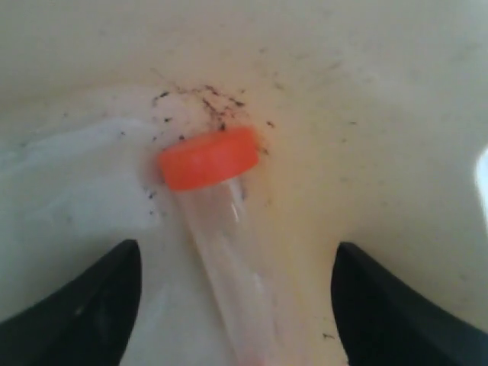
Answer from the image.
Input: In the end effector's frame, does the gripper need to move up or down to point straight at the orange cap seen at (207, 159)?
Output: To aim directly at the orange cap seen at (207, 159), the end effector must shift, in its own frame, up.
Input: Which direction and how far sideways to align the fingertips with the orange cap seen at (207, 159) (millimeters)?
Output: The arm's lateral step to align the jaws with the orange cap seen at (207, 159) is 10mm left.
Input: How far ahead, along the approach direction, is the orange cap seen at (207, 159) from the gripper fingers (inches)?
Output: The fingertips would draw level with the orange cap seen at (207, 159) after a forward move of 0.4in.
